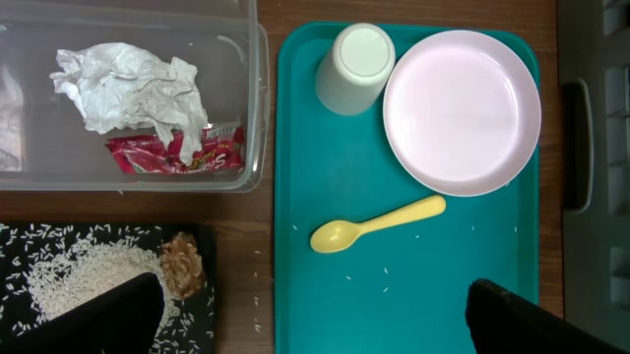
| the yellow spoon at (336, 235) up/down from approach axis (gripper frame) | 138 mm down |
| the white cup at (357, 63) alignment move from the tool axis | 36 mm right, then 40 mm up |
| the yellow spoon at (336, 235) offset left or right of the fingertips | 22 mm right |
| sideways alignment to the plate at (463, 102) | 173 mm right |
